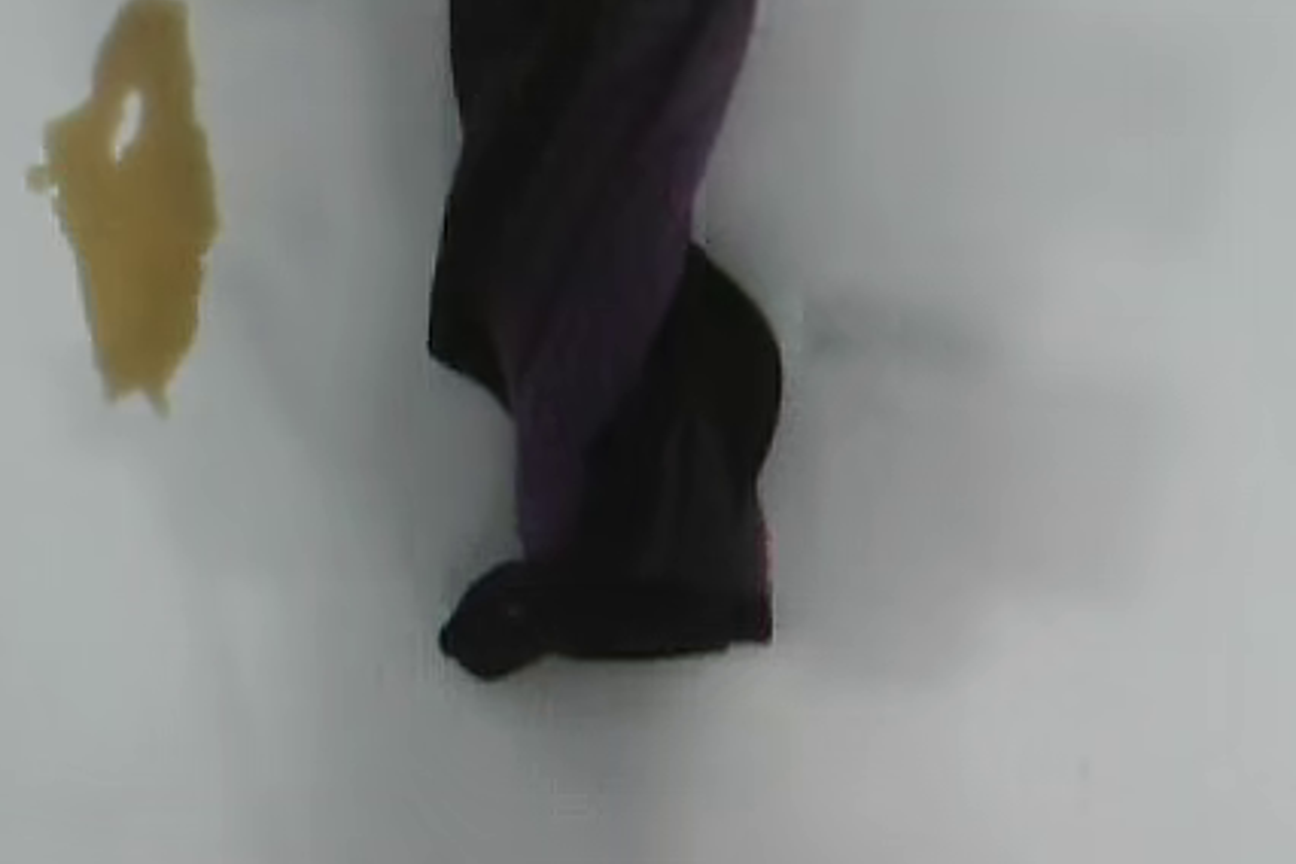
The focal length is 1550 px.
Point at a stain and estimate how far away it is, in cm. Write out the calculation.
Position in the image: (129, 165)
Opposite edges: (101, 48), (159, 408)
Span in pixels = √((159 - 101)² + (408 - 48)²) = 365 px
Physical span ≈ 6.9 cm
Distance = focal length × physical span / span in pixels = 1550 × 6.9 / 365 = 29.3 cm
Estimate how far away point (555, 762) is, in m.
0.290
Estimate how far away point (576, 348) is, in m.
0.237
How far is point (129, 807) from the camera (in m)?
0.337
